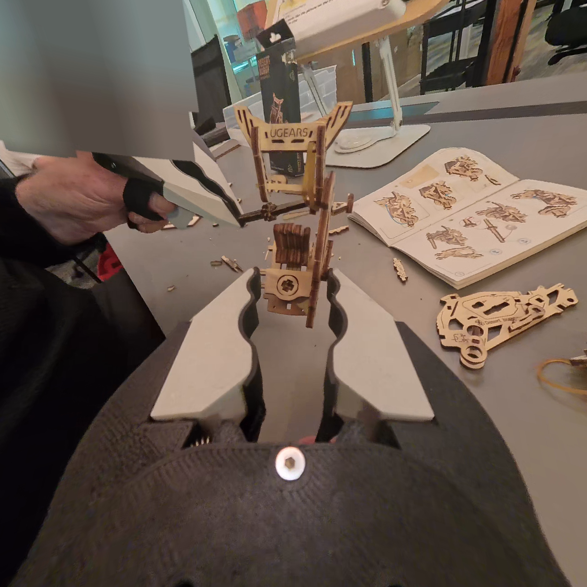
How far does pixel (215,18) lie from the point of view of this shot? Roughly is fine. ~153 inches
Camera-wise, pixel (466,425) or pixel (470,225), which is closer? pixel (466,425)
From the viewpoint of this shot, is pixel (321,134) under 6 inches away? yes
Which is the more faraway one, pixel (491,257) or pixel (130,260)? pixel (130,260)
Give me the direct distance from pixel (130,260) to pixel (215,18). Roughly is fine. ~220 inches
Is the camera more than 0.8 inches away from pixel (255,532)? yes
